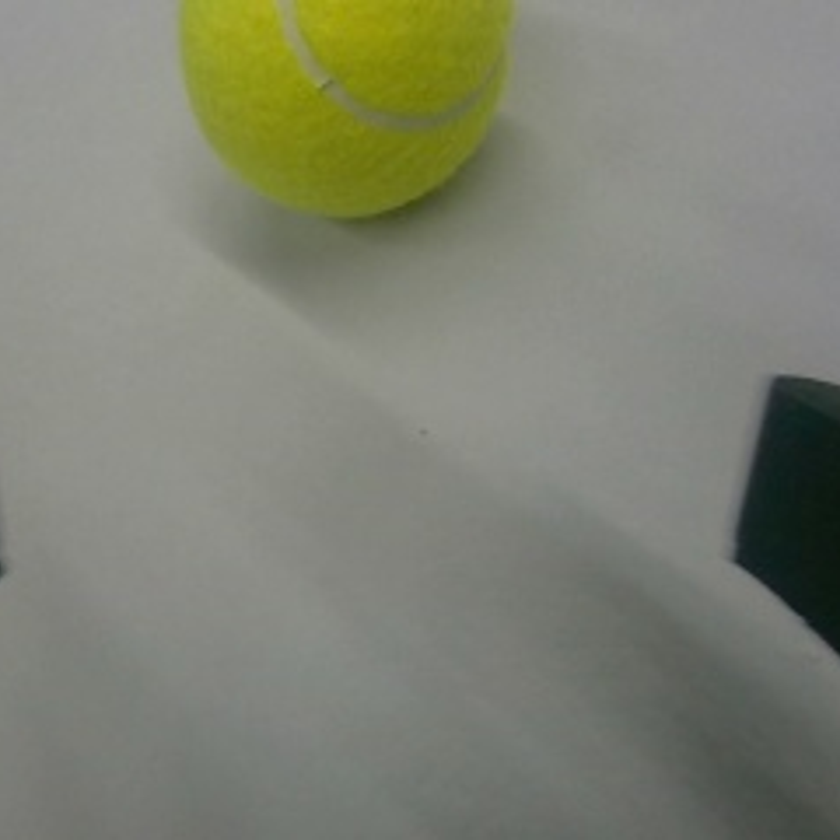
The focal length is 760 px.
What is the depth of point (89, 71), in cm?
23.3
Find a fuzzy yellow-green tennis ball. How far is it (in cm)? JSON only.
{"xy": [344, 89], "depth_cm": 13.0}
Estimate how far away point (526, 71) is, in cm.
18.3
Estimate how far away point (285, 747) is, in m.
0.130
